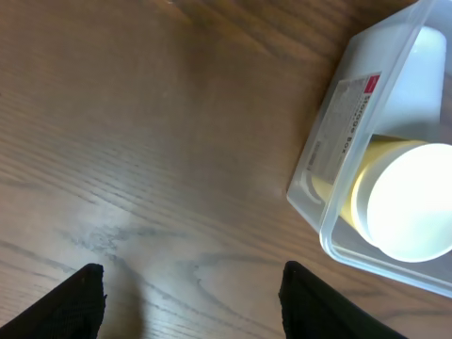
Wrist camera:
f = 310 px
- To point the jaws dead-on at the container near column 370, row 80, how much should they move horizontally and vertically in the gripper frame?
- Right 12.5 centimetres, then up 3.6 centimetres
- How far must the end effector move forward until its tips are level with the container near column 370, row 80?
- 14.0 centimetres
